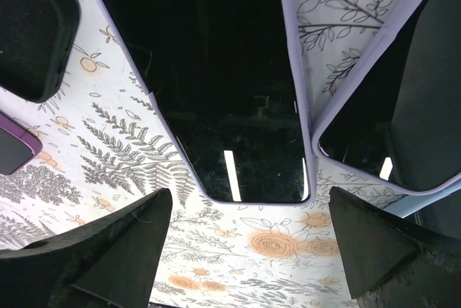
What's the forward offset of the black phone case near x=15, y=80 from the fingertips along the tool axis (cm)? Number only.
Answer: 4.8
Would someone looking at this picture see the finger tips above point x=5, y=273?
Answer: yes
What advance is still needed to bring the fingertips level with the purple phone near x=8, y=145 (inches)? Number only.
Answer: 1.9
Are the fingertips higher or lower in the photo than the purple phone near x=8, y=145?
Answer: lower
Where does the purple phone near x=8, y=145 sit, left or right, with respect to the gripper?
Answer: left
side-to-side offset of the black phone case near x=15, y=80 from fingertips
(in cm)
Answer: left: 13.0
